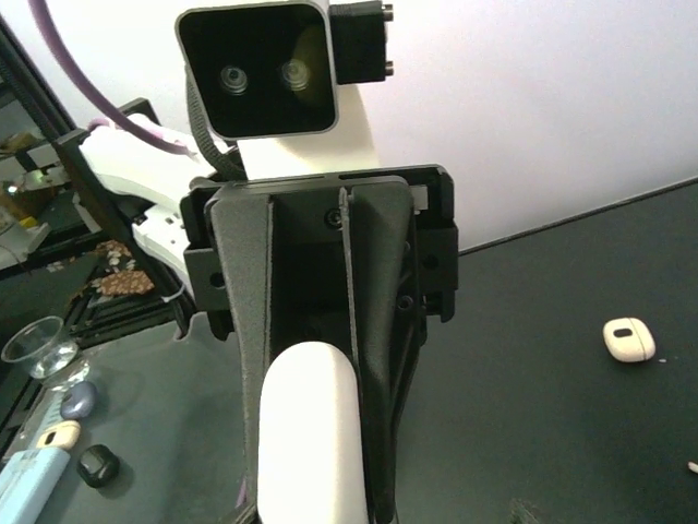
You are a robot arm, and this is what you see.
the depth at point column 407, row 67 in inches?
about 24.3 in

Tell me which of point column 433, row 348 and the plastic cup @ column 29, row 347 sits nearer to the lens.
point column 433, row 348

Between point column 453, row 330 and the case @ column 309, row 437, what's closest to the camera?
the case @ column 309, row 437

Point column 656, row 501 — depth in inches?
about 15.0 in

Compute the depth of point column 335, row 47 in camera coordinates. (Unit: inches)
about 5.8 in

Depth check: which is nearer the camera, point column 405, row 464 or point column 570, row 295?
point column 405, row 464

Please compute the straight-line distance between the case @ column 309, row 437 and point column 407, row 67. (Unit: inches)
about 23.5 in

